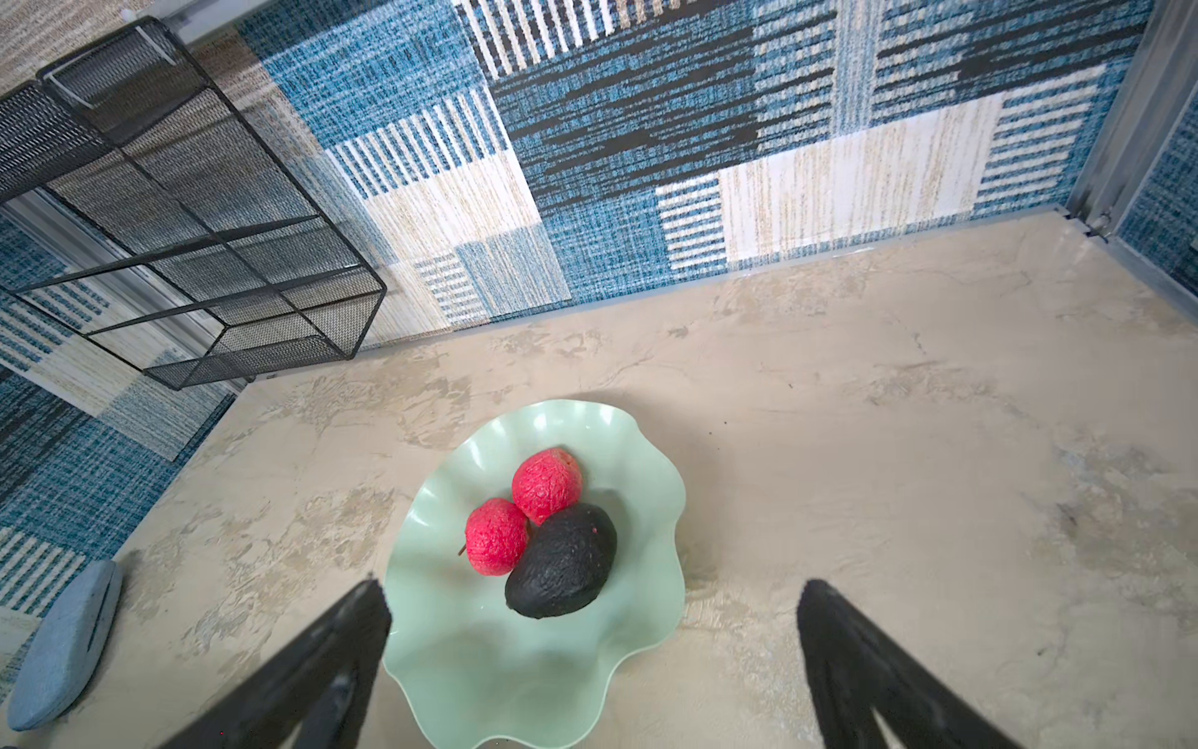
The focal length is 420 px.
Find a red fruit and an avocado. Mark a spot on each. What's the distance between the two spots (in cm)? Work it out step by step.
Red fruit: pixel (546, 482), depth ≈ 33.5 cm
Avocado: pixel (559, 575), depth ≈ 28.8 cm
Offset across the image ≈ 5.0 cm
Depth offset = 33.5 - 28.8 = 4.7 cm
Total distance = √(offset across the image² + depth offset²) = √(5.0² + 4.7²) = 6.9 cm
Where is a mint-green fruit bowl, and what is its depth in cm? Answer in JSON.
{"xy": [496, 675], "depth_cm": 29.3}
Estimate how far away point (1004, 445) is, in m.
0.30
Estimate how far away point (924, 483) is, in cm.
30.0
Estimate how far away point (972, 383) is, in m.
0.33
